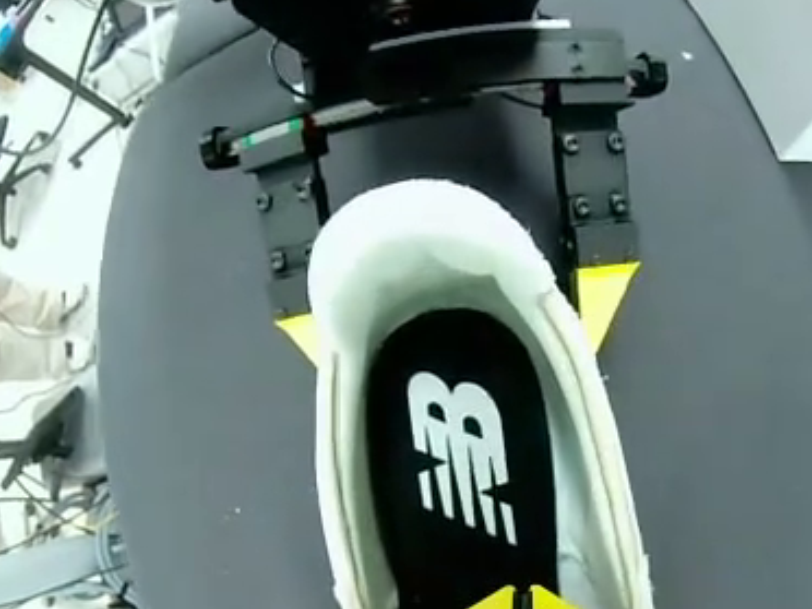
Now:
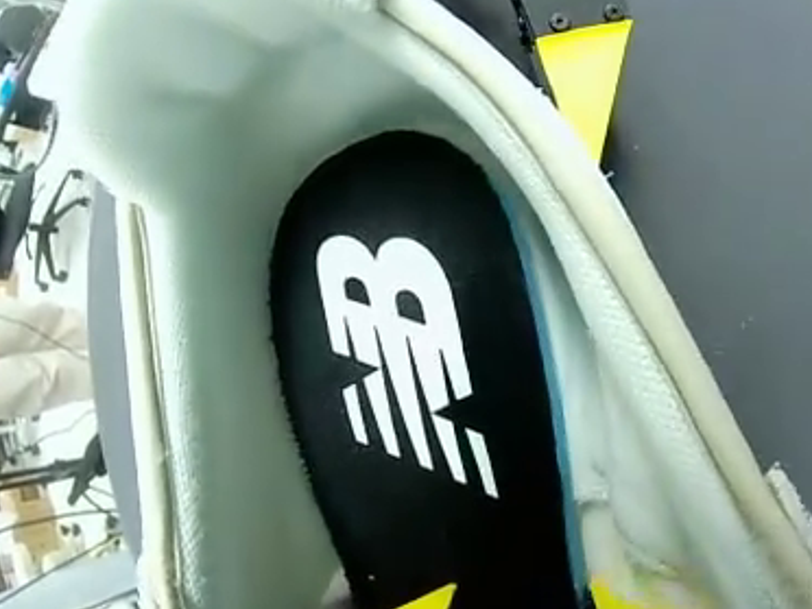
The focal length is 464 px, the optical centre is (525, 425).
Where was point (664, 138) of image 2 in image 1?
[630, 312]
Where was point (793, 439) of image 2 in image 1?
[685, 522]
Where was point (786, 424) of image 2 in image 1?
[681, 512]
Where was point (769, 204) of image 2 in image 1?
[692, 367]
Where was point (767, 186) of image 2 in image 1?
[693, 354]
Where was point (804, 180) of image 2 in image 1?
[720, 350]
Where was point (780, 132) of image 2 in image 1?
[711, 312]
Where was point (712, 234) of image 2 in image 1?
[650, 387]
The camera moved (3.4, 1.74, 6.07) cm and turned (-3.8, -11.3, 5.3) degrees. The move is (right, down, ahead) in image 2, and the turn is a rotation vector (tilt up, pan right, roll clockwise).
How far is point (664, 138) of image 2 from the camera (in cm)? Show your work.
Same point in image 1: (630, 312)
Lens distortion: too large to triangulate
Estimated depth ≈ 10.9 cm
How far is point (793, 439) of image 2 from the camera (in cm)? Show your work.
Same point in image 1: (685, 522)
Lens distortion: too large to triangulate
Estimated depth ≈ 11.0 cm
